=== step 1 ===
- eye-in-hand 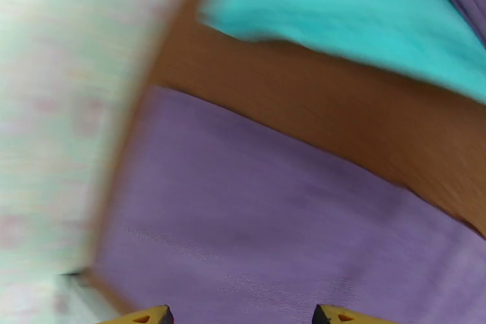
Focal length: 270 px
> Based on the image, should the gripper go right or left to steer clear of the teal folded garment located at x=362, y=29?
Left
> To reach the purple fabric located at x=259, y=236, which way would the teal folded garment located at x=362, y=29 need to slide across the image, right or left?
Left
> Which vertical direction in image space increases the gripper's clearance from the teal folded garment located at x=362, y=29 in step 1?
Down
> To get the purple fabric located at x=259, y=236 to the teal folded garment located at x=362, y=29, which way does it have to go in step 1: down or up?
Up
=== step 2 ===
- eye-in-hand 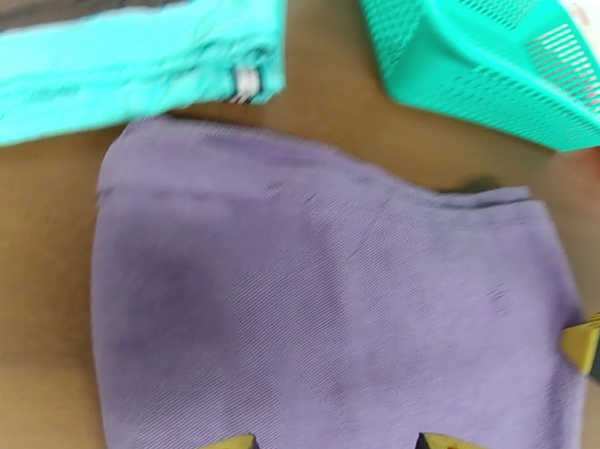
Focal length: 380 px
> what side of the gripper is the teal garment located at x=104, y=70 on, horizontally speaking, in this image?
Left
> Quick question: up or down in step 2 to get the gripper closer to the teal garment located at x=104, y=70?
Up
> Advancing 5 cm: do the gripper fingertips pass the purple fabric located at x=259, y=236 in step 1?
No
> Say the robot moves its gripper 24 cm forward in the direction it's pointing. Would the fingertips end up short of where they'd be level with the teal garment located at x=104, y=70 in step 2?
No
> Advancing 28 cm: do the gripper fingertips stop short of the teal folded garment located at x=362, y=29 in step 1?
No
